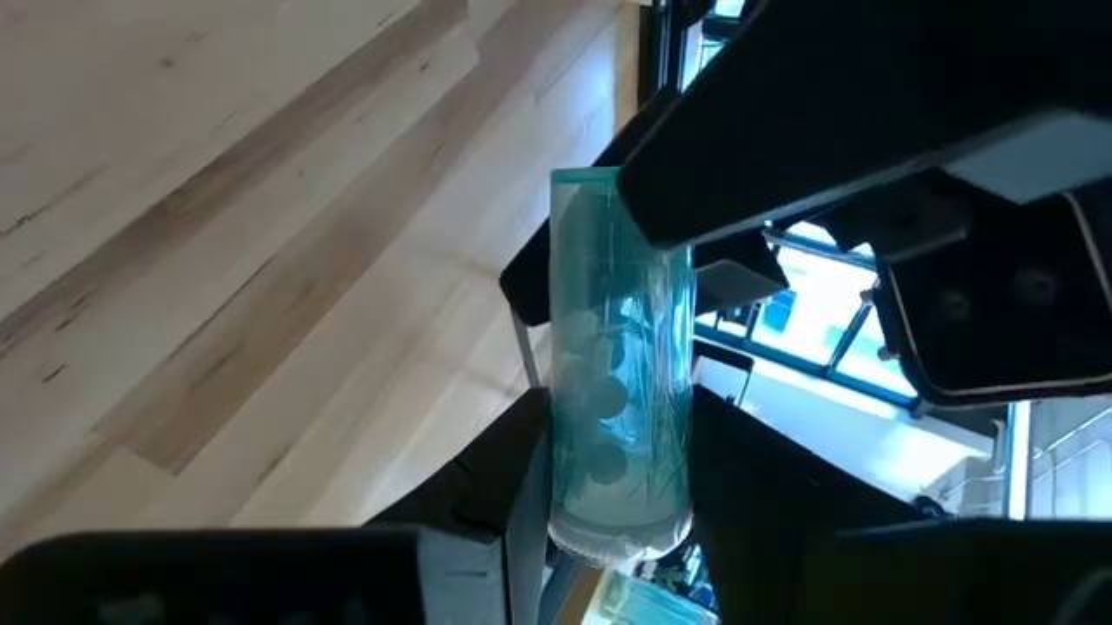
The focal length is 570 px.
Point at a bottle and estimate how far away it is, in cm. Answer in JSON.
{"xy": [621, 355], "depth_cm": 9.6}
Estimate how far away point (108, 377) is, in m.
0.173
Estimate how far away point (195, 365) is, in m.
0.200
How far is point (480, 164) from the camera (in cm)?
32.5
